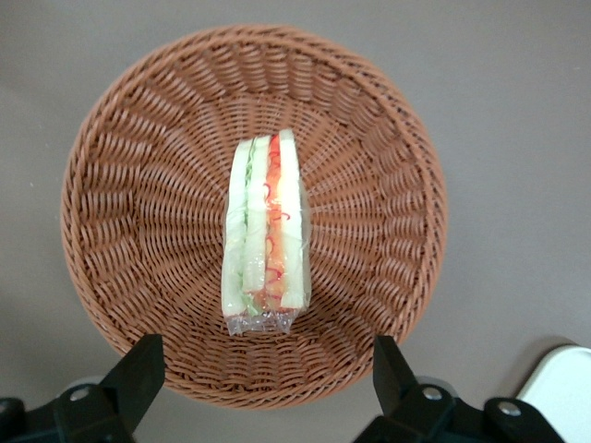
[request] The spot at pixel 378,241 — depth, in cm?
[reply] It's 31.6 cm away.
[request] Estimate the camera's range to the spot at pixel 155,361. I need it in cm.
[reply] It's about 14.1 cm away.
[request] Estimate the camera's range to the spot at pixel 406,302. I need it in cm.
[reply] 27.3 cm, roughly.
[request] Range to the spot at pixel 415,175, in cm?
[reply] It's roughly 27.3 cm from the lens.
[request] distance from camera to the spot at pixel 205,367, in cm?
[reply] About 30.1 cm.
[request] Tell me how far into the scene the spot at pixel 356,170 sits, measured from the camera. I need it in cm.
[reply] Approximately 30.8 cm.
